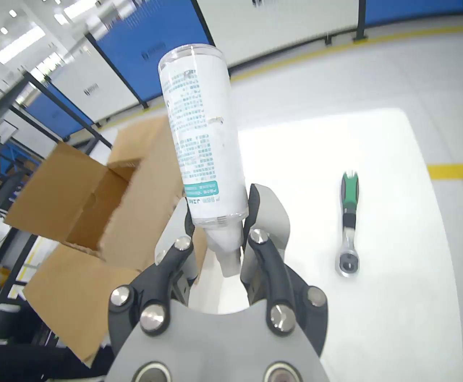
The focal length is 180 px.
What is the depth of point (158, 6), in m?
1.664
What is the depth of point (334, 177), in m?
0.366
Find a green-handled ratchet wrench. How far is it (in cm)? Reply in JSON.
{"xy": [349, 224], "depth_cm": 29.5}
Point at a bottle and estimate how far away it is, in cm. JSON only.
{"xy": [203, 152], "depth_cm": 9.1}
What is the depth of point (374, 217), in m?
0.300
